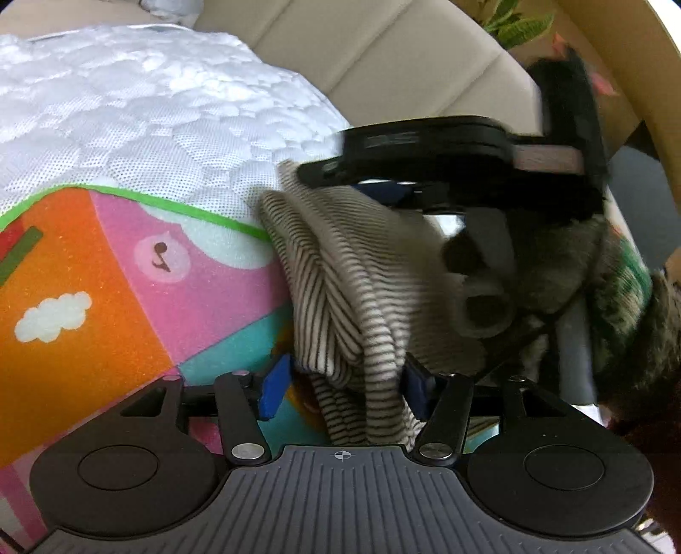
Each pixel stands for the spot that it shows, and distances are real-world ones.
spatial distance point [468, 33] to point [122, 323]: 64.0 centimeters.
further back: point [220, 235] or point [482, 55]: Point [482, 55].
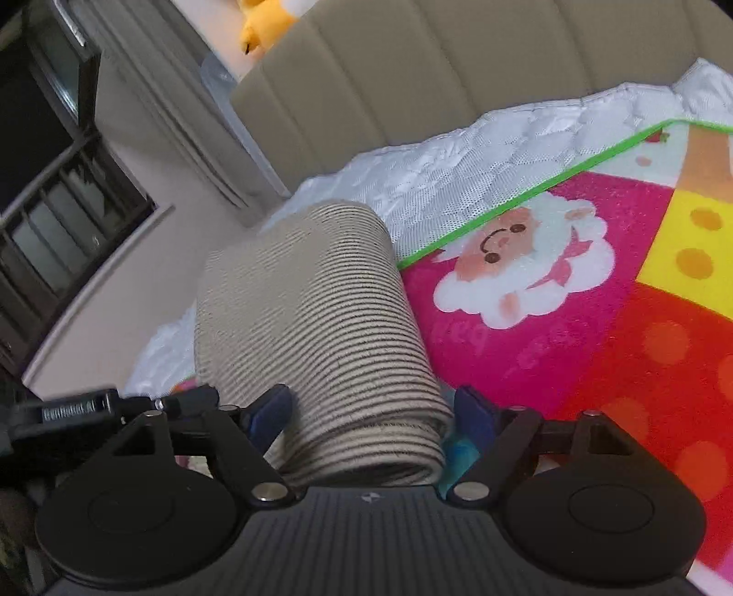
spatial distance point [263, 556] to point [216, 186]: 160.1 centimeters.
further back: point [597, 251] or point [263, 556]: Point [597, 251].
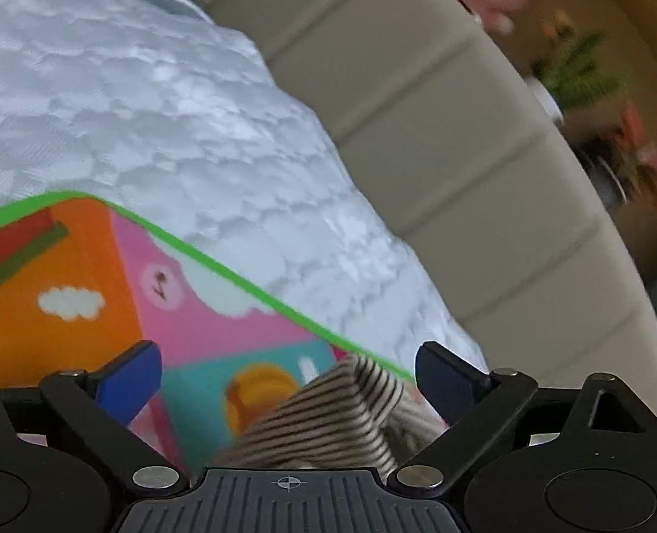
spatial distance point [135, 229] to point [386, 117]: 50.8 centimeters.
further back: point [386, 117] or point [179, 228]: Point [386, 117].
